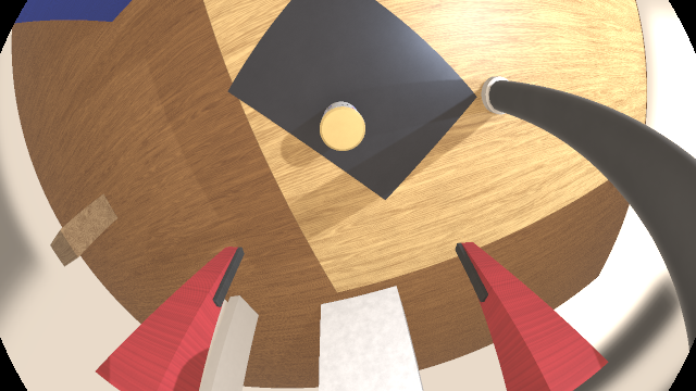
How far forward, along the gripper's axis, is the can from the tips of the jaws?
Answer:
The can is 0.284 m ahead.
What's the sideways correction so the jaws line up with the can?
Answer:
0.008 m to the left, roughly.
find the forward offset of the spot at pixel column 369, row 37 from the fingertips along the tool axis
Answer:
It's 0.401 m.
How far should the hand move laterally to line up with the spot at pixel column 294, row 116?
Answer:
My estimate is 0.108 m to the left.
